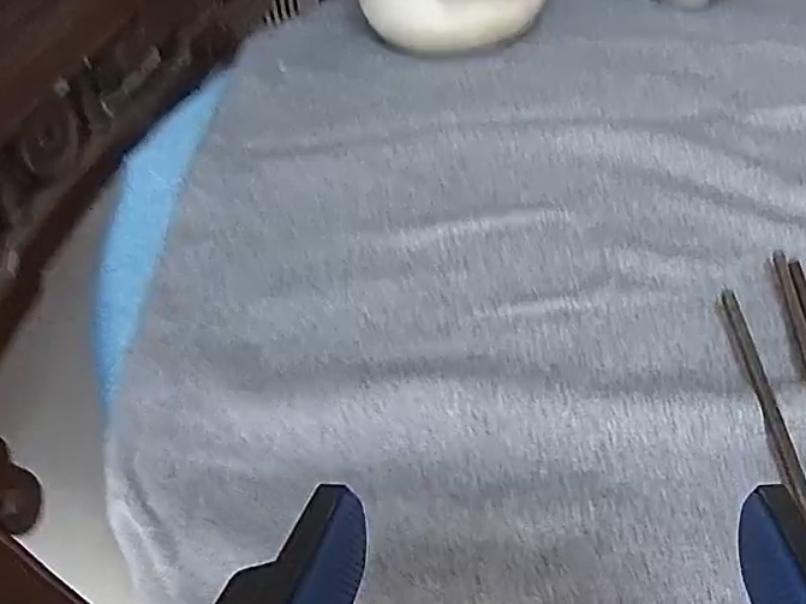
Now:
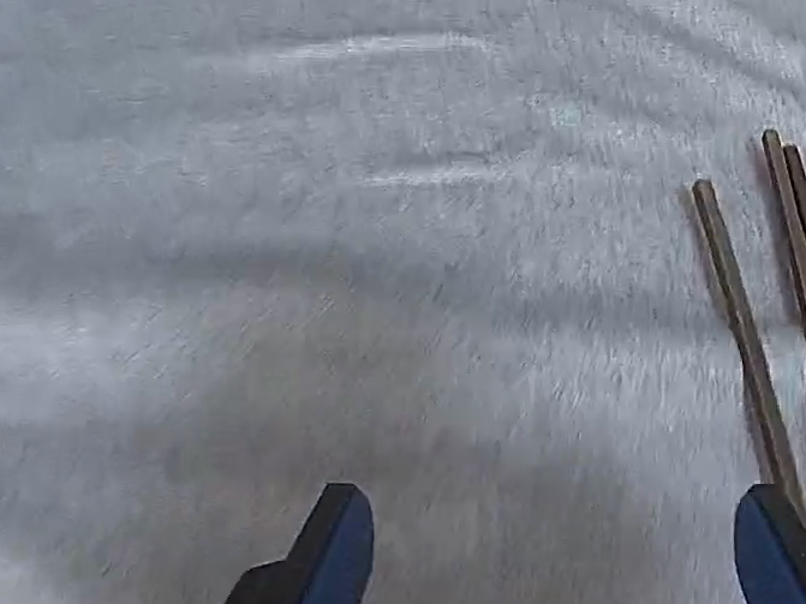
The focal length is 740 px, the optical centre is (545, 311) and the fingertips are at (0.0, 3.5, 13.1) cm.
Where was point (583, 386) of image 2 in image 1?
[649, 431]
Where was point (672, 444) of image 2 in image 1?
[714, 466]
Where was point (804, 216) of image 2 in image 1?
[804, 308]
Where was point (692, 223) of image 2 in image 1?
[723, 322]
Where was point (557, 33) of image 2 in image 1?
[621, 202]
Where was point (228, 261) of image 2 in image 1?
[401, 367]
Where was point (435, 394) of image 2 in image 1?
[549, 442]
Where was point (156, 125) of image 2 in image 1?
[336, 283]
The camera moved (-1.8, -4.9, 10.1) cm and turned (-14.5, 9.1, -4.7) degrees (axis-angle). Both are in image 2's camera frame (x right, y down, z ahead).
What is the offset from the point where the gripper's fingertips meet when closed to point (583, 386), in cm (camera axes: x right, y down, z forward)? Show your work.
Same point in image 1: (649, 431)
Lens distortion: small
Corrected for the turn = (649, 431) rotated by (14.5, -9.1, 4.7) degrees = (528, 245)
Parallax in y = 245 − 386 = -141 px
Pixels from centre = 245 − 311 = -66 px
Depth = (focal length × move down − pixels from centre × move ahead) / parallax = (740 × (-4.9) − (-66) × 10.1) / (-141) = (-3626 − (-666.6)) / (-141) = -2959.4 / (-141) = 21.0 cm
Right of the camera = (x − centre x) × depth / focal length = (583 − 545) × 21.0 / 740 = 1.1 cm
Down from the camera = (y − centre y) × depth / focal length = (386 − 311) × 21.0 / 740 = 2.1 cm
Offset = (right, down, depth) − fingertips = (1.1, 2.1, 21.0) − (0.0, 3.5, 13.1) = (1.1, -1.4, 7.9) cm
Between the fingers? no
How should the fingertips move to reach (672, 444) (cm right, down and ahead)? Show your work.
Same point in image 1: (714, 466)
Lens distortion: small
Corrected for the turn = (714, 466) rotated by (14.5, -9.1, 4.7) degrees = (586, 283)
Parallax in y = 283 − 444 = -161 px
Pixels from centre = 283 − 311 = -28 px
Depth = (focal length × move down − pixels from centre × move ahead) / parallax = (740 × (-4.9) − (-28) × 10.1) / (-161) = (-3626 − (-282.8)) / (-161) = -3343.2 / (-161) = 20.8 cm
Right of the camera = (x − centre x) × depth / focal length = (672 − 545) × 20.8 / 740 = 3.6 cm
Down from the camera = (y − centre y) × depth / focal length = (444 − 311) × 20.8 / 740 = 3.7 cm
Offset = (right, down, depth) − fingertips = (3.6, 3.7, 20.8) − (0.0, 3.5, 13.1) = (3.6, 0.2, 7.7) cm
Between the fingers? no
